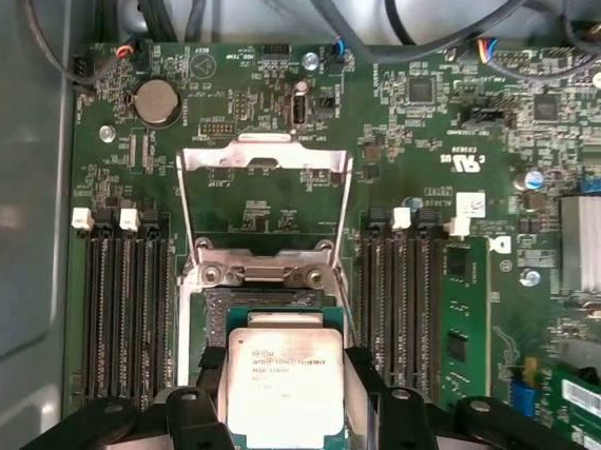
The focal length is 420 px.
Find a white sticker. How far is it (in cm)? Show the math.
Position in the image: (470, 202)
Endpoints: (457, 204), (484, 204)
Apparent size = 484 - 457 = 27 px
True size ≈ 1.3 cm
Distance from the camera = focal length · true size / apparent size = 420 · 1.3 / 27 = 20.2 cm
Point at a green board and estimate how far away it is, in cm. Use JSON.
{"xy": [395, 117], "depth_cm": 19.3}
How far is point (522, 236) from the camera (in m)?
0.189
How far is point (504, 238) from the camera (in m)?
0.189
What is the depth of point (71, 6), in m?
0.192
